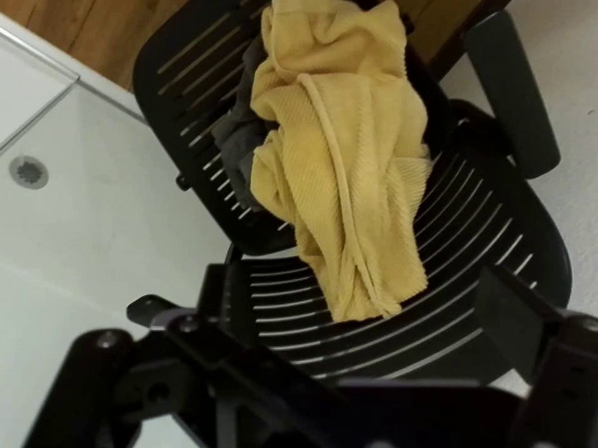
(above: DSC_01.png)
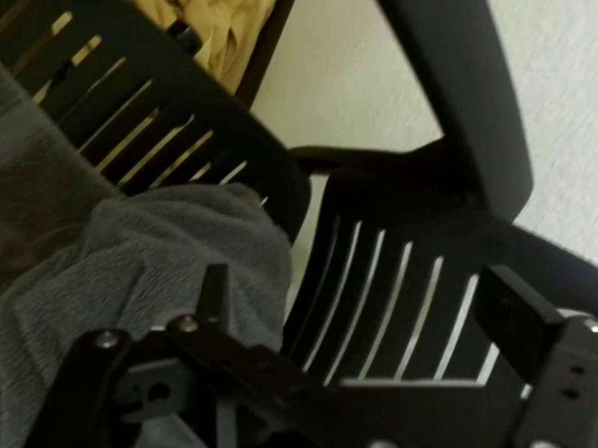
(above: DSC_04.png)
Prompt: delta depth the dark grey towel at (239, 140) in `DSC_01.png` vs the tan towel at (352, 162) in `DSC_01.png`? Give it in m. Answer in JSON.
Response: {"estimate_m": 0.161}

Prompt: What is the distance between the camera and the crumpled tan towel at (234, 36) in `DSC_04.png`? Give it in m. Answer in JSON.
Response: {"estimate_m": 0.890}

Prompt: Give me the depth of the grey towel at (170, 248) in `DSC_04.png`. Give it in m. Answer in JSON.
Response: {"estimate_m": 0.342}

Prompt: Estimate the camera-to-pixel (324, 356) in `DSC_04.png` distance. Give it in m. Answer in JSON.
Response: {"estimate_m": 0.416}

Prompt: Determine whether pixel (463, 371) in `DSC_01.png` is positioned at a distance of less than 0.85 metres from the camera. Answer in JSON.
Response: {"estimate": true}

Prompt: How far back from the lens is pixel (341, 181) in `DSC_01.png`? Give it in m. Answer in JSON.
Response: {"estimate_m": 0.628}

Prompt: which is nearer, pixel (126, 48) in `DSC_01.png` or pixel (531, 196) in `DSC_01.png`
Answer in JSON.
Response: {"estimate": "pixel (531, 196) in `DSC_01.png`"}

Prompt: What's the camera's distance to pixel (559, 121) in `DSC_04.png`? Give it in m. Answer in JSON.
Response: {"estimate_m": 0.463}

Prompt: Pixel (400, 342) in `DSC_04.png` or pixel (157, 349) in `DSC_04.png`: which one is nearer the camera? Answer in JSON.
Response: {"estimate": "pixel (157, 349) in `DSC_04.png`"}

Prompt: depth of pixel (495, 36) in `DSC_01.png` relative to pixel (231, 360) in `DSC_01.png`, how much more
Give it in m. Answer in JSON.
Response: {"estimate_m": 0.436}

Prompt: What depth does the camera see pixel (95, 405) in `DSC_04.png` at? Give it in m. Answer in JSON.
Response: {"estimate_m": 0.085}

